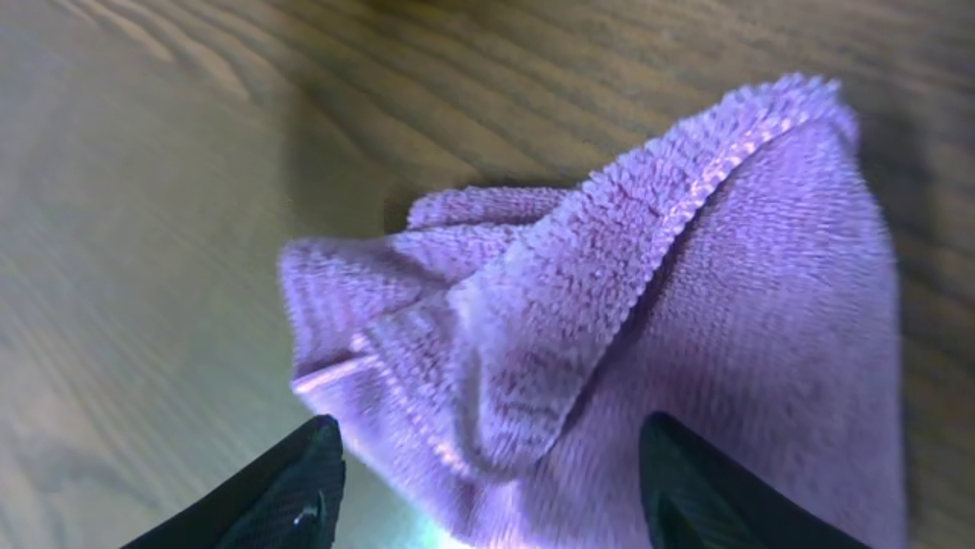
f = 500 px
From the wrist camera view, how far is the purple cloth at (675, 288) from the fingertips, in cm? Leave out the unit. -> 5.3
